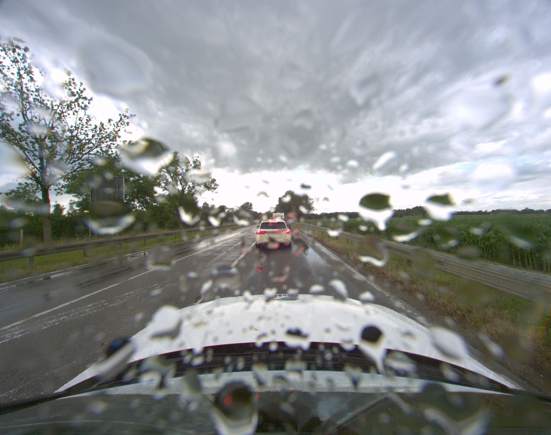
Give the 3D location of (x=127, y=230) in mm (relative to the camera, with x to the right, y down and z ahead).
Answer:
(-24703, 2303, 33521)

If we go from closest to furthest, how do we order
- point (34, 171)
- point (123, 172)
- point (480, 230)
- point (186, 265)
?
1. point (186, 265)
2. point (480, 230)
3. point (34, 171)
4. point (123, 172)

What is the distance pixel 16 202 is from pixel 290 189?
2210 inches

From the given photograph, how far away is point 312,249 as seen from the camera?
961cm

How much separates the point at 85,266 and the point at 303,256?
800cm

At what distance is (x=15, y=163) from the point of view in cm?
1164

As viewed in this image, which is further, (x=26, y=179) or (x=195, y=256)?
(x=26, y=179)

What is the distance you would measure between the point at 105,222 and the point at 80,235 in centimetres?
321

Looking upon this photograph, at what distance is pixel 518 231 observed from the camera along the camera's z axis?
384 inches

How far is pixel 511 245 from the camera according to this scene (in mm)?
9520

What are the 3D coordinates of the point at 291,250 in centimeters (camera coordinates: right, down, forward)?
(55, 158, 953)

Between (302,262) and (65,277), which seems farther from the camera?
(65,277)

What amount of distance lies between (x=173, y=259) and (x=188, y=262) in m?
1.13

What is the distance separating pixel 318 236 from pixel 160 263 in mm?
10362

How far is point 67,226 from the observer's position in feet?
86.7

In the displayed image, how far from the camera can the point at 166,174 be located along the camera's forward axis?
27931 millimetres

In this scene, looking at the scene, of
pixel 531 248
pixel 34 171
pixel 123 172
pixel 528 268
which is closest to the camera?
pixel 528 268

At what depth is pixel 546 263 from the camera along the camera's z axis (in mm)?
8059

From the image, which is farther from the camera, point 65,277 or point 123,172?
point 123,172

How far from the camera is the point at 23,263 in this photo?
7.98m

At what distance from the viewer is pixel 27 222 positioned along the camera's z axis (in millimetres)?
23819

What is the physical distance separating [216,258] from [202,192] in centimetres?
2451

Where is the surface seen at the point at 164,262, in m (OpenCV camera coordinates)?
(-4.20, 1.67, 7.54)
